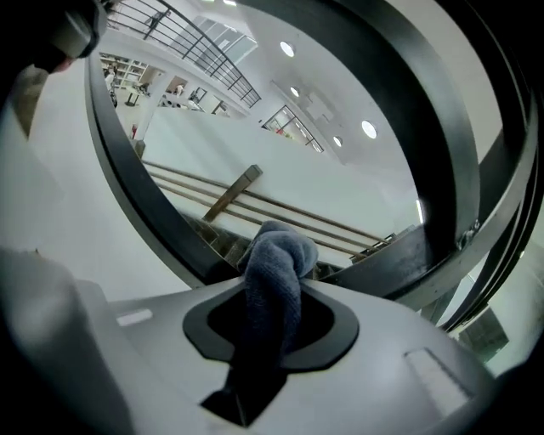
range to the spot at pixel column 306, row 194 (feet):
4.8
the spot at pixel column 303, row 123 range from camera (feet):
20.1
more distant: the spot at pixel column 243, row 119 or the spot at pixel column 244, row 166:
spot at pixel column 243, row 119
